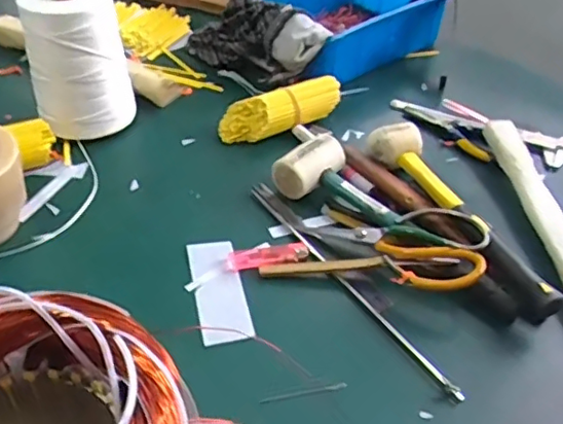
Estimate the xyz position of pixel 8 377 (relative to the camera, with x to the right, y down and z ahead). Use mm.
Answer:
(-139, 84, 303)

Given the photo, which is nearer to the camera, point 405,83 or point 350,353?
point 350,353

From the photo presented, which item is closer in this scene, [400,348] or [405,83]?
[400,348]

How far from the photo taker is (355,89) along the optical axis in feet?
2.834

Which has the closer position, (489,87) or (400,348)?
(400,348)

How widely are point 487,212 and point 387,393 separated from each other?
0.910ft

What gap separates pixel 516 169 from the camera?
693 millimetres

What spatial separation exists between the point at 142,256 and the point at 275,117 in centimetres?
24.9

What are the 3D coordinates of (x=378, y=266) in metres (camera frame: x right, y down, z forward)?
(0.092, 0.051, 0.565)

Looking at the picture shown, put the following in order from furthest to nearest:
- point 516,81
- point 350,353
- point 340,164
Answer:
point 516,81, point 340,164, point 350,353

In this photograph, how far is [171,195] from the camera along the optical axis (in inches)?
25.92

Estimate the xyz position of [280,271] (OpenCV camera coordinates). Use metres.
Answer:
(0.000, 0.056, 0.567)

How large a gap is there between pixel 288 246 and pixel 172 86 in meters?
0.326

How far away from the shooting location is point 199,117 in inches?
30.63

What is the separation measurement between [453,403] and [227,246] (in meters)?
0.254

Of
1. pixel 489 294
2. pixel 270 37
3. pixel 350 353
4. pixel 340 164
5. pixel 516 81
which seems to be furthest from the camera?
pixel 516 81

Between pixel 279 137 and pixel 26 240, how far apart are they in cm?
32.4

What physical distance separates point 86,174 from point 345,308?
331 millimetres

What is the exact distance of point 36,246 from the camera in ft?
1.943

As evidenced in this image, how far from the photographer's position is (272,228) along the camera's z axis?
0.621 meters

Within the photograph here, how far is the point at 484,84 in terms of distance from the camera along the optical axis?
3.129 feet

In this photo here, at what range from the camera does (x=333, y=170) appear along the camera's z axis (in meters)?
0.665

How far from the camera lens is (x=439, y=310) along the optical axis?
0.563m
